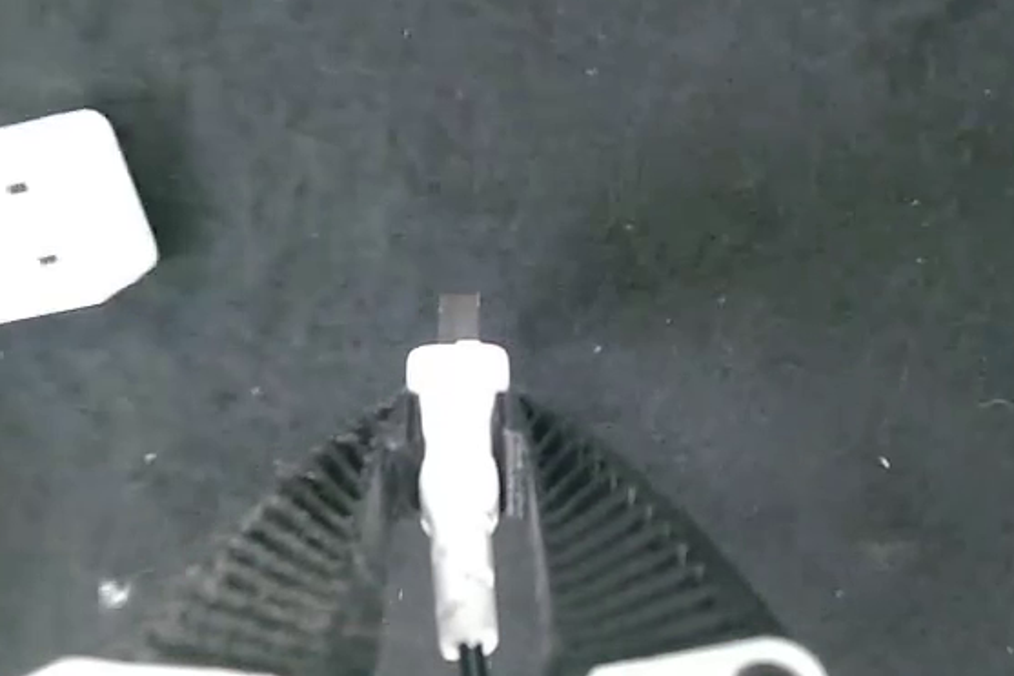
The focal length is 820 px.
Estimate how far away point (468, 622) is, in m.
0.115
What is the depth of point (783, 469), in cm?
16.3
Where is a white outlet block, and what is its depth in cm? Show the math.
Position in the image: (35, 219)
Edges: (7, 126), (45, 314)
Size in pixels = sqrt((45 - 7)^2 + (314 - 126)^2) = 192 px
True size ≈ 3.1 cm
Depth = focal length * true size / size in pixels = 820 * 3.1 / 192 = 13.2 cm
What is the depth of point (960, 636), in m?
0.175
